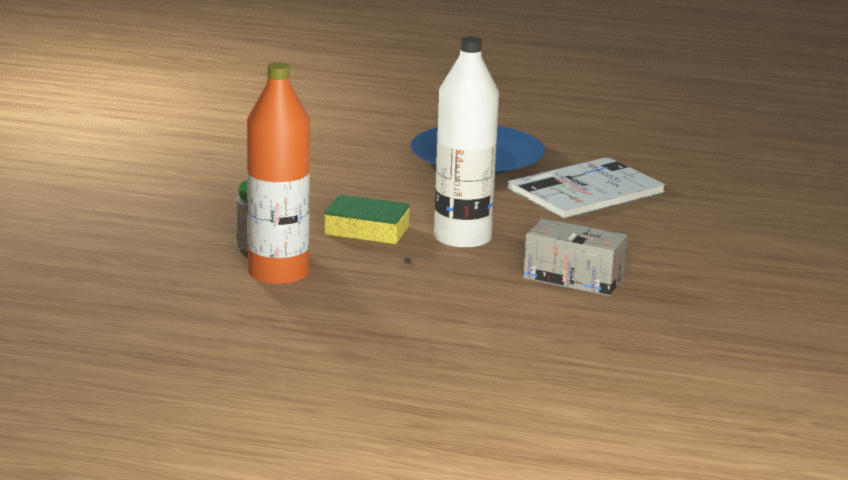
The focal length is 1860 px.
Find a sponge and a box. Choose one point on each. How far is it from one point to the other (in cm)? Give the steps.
Sponge: pixel (366, 219), depth ~ 278.8 cm
Box: pixel (575, 256), depth ~ 264.7 cm
Offset across the image ~ 30.6 cm
Depth offset = 278.8 - 264.7 = 14.1 cm
Distance = sqrt(offset across the image**2 + depth offset**2) = sqrt(30.6**2 + 14.1**2) = 33.7 cm
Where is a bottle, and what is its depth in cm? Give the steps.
Location: (278, 182)
Edge pixels: (278, 62), (278, 282)
Apparent span = 282 - 62 = 220 px
Real span ~ 31.7 cm
Depth = focal length * real span / apparent span = 1860 * 31.7 / 220 = 268.0 cm
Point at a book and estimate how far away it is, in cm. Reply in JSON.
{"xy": [586, 187], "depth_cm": 299.2}
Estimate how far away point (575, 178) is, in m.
3.027
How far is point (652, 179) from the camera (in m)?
3.033
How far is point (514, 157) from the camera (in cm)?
313.1
